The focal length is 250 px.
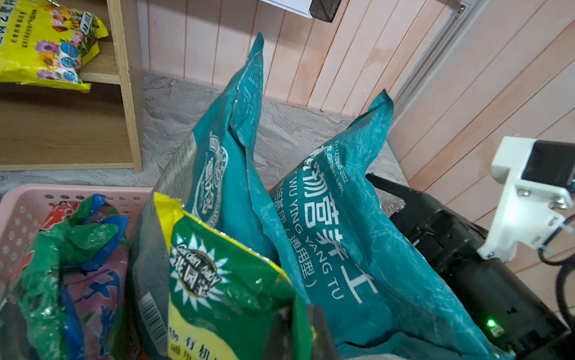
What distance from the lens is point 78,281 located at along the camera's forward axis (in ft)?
0.591

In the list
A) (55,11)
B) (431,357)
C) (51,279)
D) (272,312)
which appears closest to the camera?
(272,312)

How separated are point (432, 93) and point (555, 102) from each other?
263mm

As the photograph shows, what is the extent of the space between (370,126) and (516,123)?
0.489m

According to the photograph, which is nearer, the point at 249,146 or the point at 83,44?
the point at 249,146

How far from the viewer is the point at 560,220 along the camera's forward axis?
15.4cm

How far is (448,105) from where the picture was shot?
61.9 cm

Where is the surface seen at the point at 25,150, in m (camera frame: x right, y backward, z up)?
(-0.380, -0.382, 0.042)

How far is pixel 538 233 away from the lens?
158 millimetres

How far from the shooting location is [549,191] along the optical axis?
154 millimetres

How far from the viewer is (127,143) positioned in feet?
1.446

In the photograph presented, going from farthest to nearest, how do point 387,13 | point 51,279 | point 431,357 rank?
1. point 387,13
2. point 431,357
3. point 51,279

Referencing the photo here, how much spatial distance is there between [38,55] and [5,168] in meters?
0.208

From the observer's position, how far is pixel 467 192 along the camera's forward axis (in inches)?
22.49

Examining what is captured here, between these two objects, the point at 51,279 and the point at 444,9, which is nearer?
the point at 51,279

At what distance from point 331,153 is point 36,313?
0.198 meters

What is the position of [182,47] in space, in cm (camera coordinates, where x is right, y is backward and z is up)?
(-23.3, -56.3, 27.7)

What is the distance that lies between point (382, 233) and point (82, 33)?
36.6 cm

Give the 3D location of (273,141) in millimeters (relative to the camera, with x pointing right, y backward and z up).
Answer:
(-32, -582, 84)

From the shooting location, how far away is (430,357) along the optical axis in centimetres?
16.7

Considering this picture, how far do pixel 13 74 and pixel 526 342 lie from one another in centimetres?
45.7

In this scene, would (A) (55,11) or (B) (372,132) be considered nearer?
(B) (372,132)

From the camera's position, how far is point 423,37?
64.2cm
